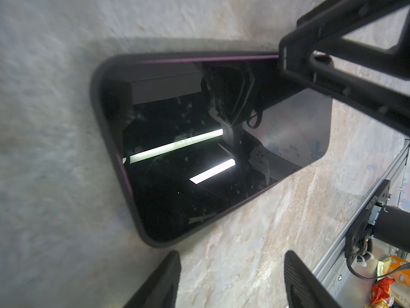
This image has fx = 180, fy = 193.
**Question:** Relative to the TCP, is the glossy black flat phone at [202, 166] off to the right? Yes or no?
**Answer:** No.

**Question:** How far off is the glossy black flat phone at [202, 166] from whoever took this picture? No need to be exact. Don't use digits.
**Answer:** Four inches.

